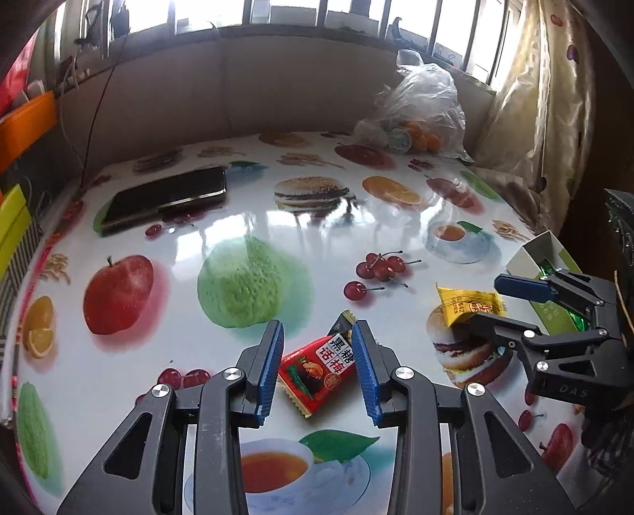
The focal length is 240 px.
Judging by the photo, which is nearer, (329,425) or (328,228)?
(329,425)

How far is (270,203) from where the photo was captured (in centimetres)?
24.9

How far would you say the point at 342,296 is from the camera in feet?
0.60

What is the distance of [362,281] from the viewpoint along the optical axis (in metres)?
0.19

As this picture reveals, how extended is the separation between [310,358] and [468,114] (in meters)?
0.76

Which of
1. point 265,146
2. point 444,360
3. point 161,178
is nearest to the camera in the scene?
point 444,360

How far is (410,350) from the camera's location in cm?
15.8

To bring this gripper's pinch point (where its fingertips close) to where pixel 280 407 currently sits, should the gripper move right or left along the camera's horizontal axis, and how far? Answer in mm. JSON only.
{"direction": "left", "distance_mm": 20}

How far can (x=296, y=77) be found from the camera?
35.2 cm

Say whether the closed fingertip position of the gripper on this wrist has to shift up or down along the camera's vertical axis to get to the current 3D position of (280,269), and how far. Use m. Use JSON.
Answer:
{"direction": "up", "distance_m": 0.032}

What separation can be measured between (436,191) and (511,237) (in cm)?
13.8

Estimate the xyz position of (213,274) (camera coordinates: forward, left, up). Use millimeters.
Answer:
(182, 81, -7)

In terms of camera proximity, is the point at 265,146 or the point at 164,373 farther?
the point at 265,146

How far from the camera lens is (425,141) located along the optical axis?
395 millimetres

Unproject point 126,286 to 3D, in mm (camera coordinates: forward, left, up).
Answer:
(162, 161, -18)

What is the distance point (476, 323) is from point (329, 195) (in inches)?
7.95

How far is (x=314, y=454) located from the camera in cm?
10.8

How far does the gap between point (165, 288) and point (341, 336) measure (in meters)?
0.14

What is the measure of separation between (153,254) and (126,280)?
3.5cm

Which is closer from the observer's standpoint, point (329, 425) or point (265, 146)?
point (329, 425)

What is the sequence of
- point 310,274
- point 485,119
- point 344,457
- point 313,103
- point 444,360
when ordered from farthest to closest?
point 485,119 > point 313,103 > point 310,274 > point 444,360 > point 344,457

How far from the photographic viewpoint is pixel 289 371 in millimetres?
130

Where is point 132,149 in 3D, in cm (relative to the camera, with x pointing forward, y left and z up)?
(31.3, 33.4, 21.2)

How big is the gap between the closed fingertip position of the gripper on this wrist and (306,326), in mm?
34

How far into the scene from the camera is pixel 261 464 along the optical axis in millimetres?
101

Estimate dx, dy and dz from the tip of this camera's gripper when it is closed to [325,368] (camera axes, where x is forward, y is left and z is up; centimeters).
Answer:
(0.3, -0.6, -2.5)

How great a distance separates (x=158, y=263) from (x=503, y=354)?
0.31 m
